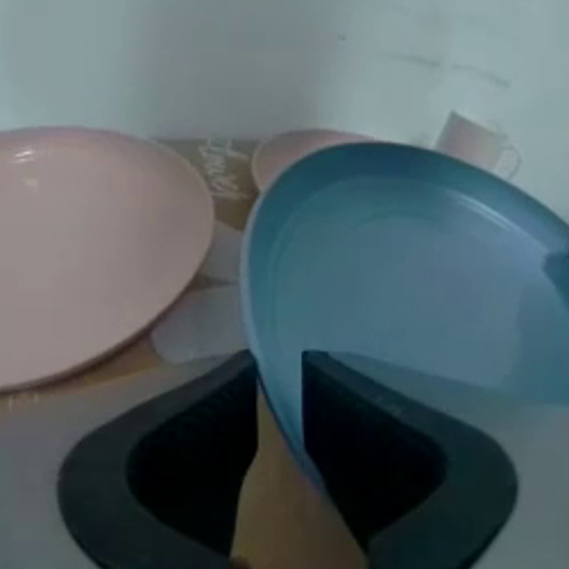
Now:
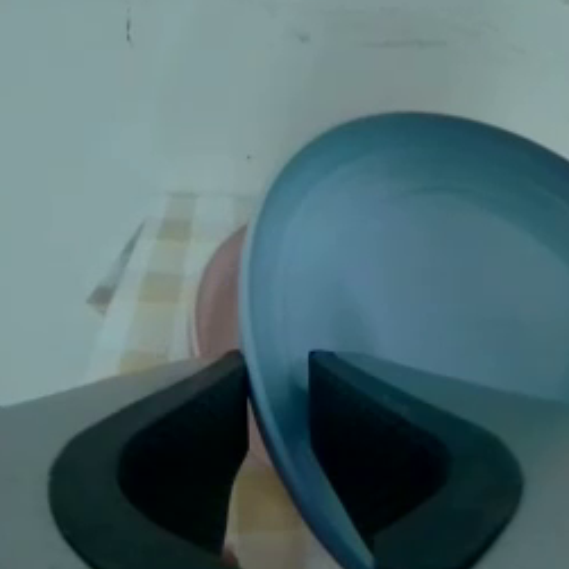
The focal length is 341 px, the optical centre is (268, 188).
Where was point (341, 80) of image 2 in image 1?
[58, 7]
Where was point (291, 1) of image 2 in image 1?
out of view
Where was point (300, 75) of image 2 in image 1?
[18, 7]
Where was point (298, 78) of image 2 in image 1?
[16, 10]
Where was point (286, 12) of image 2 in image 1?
out of view
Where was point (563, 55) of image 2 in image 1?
out of view
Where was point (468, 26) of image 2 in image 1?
out of view
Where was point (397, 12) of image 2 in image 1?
out of view
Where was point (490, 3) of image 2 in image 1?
out of view
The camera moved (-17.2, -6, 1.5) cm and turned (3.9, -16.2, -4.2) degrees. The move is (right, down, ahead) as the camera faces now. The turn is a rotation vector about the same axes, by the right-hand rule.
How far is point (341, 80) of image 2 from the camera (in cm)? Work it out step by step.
In image 1: (58, 7)
Lens distortion: too large to triangulate
Depth by eye ≈ 31.6 cm
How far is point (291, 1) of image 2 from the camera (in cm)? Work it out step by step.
In image 1: out of view, so can't triangulate
Depth by eye ≈ 28.0 cm
